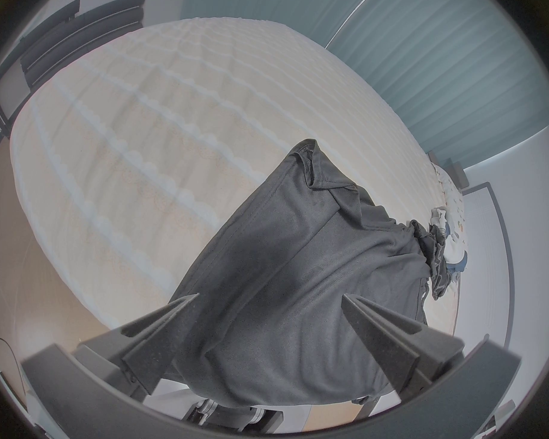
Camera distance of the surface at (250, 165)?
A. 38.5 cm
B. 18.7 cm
B. 18.7 cm
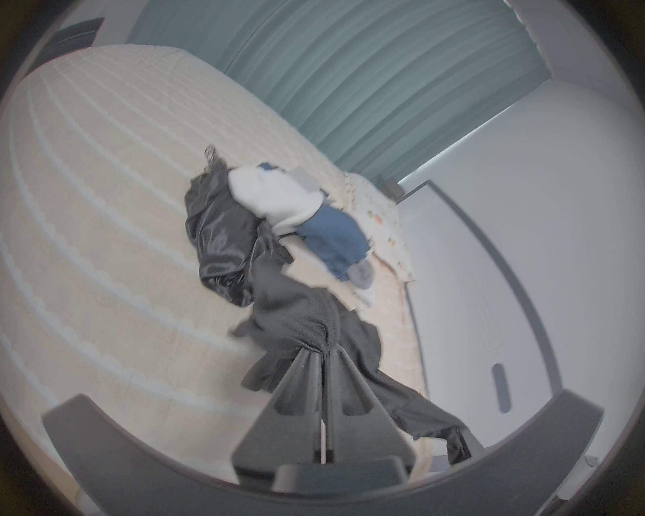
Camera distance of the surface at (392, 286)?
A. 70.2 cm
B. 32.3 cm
A. 70.2 cm
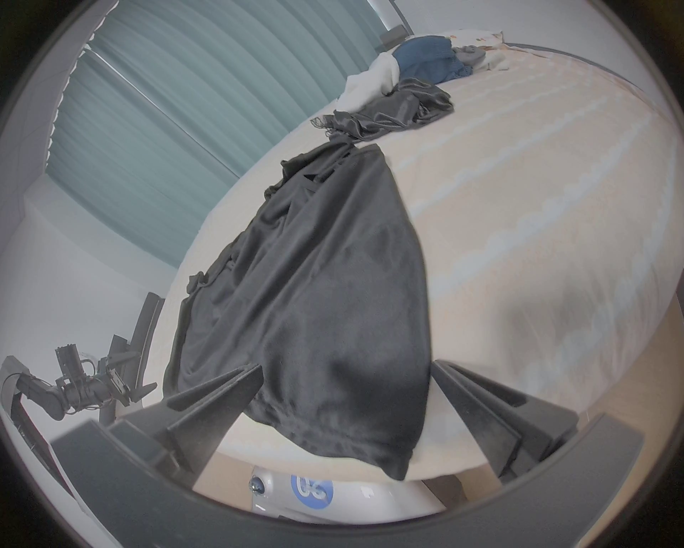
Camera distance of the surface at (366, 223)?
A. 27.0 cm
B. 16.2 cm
B. 16.2 cm
